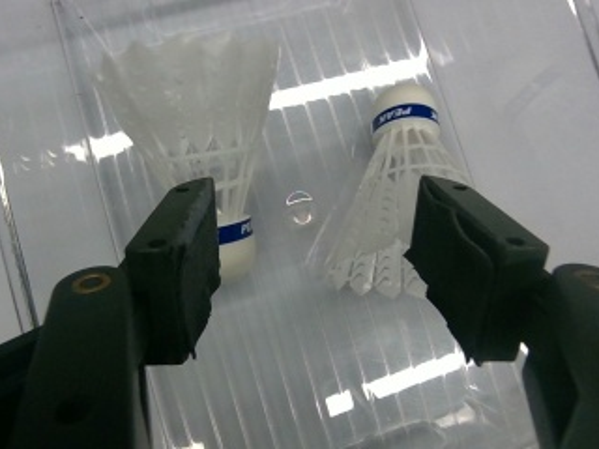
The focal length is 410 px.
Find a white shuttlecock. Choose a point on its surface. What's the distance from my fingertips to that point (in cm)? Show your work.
Where the fingertips would meet: at (306, 207), depth ≈ 10.8 cm
White shuttlecock: at (365, 264), depth ≈ 16.3 cm
Forward = object depth - fingertip depth = 16.3 - 10.8 = 5.5 cm
Right of the fingertips ≈ 2.6 cm
Down from the fingertips ≈ 2.1 cm
Total distance = √(forward² + right² + down²) = √(5.5² + 2.6² + 2.1²) = 6.4 cm
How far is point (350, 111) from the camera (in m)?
0.176
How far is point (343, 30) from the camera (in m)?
0.180
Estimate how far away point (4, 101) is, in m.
0.165
